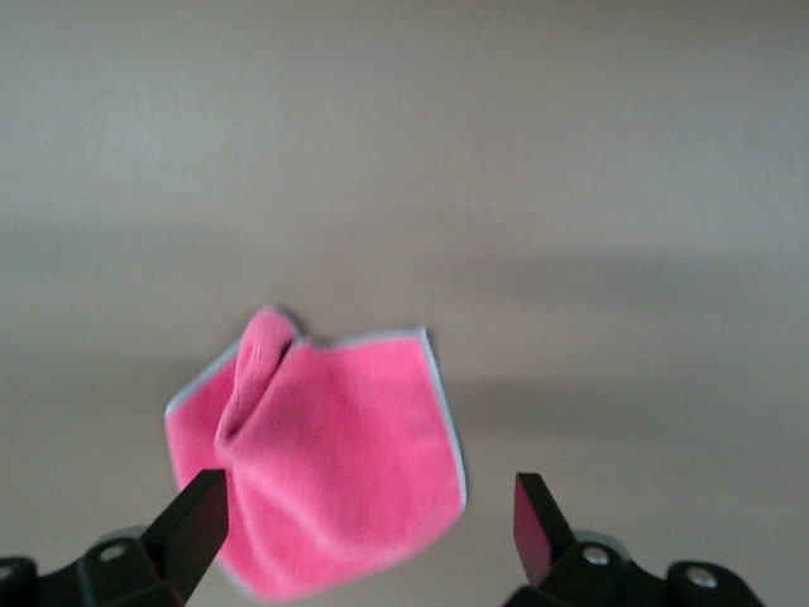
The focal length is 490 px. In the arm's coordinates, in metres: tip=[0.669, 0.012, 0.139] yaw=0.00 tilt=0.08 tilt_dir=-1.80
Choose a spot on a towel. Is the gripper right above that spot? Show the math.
Towel: at (329, 455)
Where the gripper would land: (391, 361)
Error right in the picture ≈ -0.034 m
Error up in the picture ≈ -0.044 m
Picture right, in the arm's axes = (cos(yaw), sin(yaw)) = (cos(0.00), sin(0.00)) = (1.000, 0.000)
Picture up, in the arm's axes = (-sin(yaw), cos(yaw)) = (0.000, 1.000)
Move = error right · picture right + error up · picture up = -0.034 · (1.000, 0.000) + (-0.044) · (0.000, 1.000) = (-0.034, -0.044) m
Target = tip + move = (0.669, 0.012) + (-0.034, -0.044) = (0.635, -0.032) m
Length of the move = √((-0.034)² + (-0.044)²) = 0.056 m
Lined up (within 0.02 m)? 0.056 ≥ 0.02, so no
